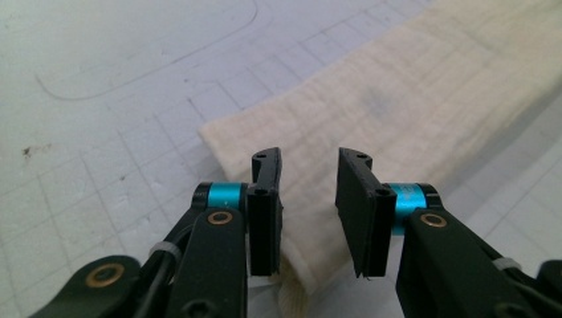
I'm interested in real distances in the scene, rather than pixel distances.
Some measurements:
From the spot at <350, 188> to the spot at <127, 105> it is 13.0 centimetres.
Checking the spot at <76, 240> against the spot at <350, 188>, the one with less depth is the spot at <350, 188>.
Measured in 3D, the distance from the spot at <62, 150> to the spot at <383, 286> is 16.0 centimetres.
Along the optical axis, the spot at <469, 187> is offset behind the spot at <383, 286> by 2.2 centimetres.
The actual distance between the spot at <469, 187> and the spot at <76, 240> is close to 17.6 centimetres.
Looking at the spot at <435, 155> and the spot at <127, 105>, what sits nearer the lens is the spot at <435, 155>.
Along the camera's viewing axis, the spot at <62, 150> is 14.0 centimetres out.
